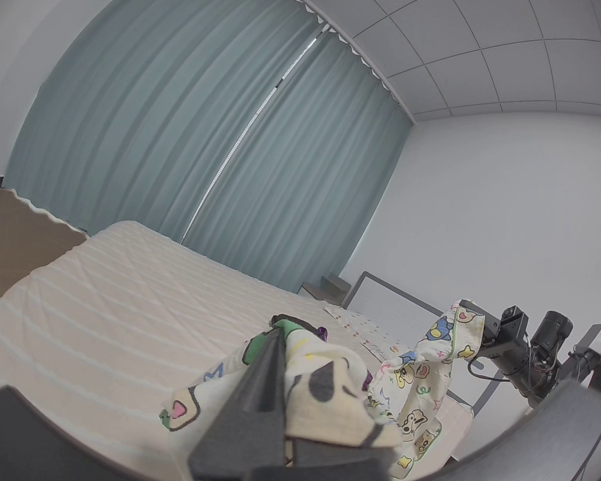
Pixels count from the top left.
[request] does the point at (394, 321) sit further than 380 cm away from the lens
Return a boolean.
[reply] false
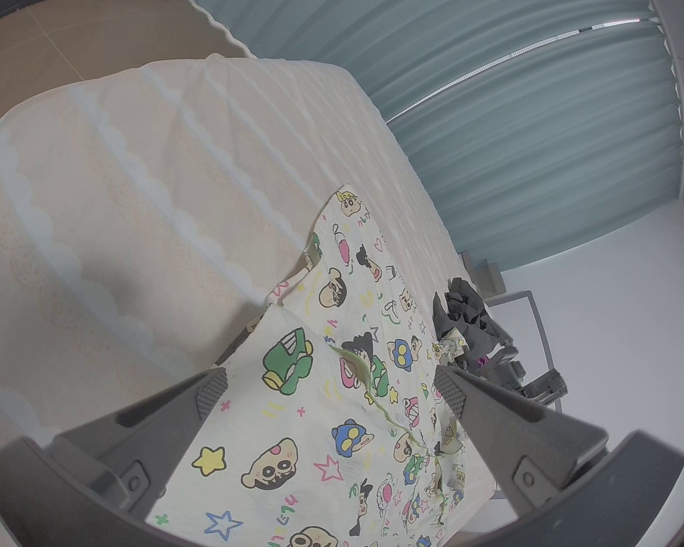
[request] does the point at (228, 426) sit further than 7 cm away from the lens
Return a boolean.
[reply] true
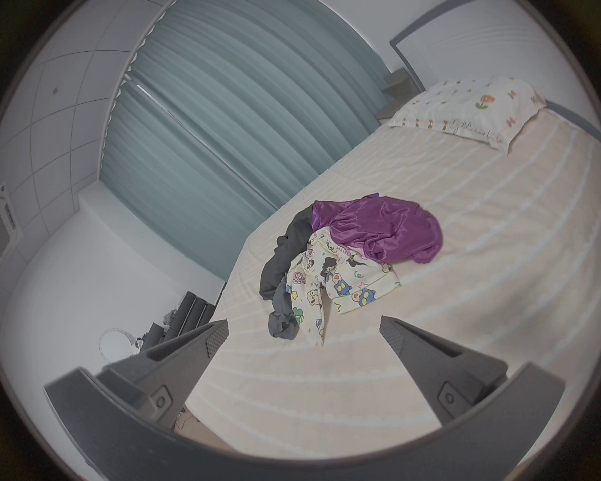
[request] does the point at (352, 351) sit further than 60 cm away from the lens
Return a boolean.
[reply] false
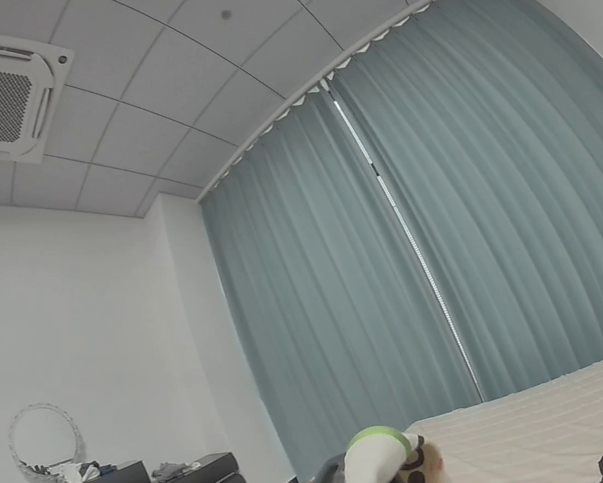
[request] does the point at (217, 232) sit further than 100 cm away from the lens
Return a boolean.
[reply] true
